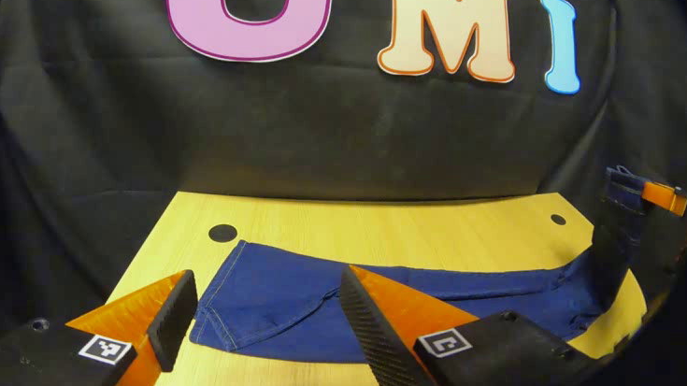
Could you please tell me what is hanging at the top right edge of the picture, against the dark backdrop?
A light blue letter I
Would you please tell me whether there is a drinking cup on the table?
No
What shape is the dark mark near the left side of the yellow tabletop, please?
Round
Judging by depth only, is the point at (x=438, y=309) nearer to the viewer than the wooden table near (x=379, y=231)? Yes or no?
Yes.
